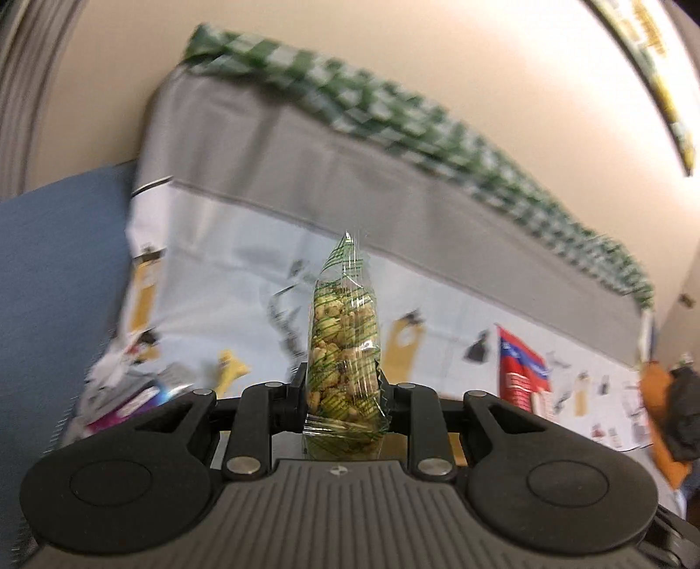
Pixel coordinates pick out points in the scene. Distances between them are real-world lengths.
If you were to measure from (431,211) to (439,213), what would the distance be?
15mm

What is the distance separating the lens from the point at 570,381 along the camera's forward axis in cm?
67.3

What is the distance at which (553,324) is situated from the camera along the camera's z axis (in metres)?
0.65

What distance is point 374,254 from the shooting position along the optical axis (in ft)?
1.64

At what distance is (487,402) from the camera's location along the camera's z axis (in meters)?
0.09

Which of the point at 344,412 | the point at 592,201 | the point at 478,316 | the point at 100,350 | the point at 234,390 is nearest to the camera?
the point at 344,412

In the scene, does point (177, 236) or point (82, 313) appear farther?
point (177, 236)

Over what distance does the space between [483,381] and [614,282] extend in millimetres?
596

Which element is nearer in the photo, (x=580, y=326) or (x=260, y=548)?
(x=260, y=548)

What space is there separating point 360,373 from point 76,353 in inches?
10.24

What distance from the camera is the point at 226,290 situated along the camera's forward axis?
44.8 centimetres

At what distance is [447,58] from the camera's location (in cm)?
56.4

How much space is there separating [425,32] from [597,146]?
64.1 cm

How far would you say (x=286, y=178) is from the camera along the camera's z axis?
17.38 inches

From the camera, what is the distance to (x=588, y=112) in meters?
0.65

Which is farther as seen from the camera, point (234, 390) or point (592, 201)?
point (592, 201)

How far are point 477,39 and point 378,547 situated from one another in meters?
0.87

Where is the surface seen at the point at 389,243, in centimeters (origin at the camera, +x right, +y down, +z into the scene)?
(7.5, -7.7, 50.3)

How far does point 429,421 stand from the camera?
78mm

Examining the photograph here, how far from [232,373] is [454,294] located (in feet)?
1.29

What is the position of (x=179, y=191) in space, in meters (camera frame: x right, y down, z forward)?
(-0.227, -0.141, 0.401)

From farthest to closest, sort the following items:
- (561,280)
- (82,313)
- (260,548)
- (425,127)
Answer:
(561,280), (425,127), (82,313), (260,548)

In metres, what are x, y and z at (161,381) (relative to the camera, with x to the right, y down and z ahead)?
(-0.200, 0.098, 0.314)
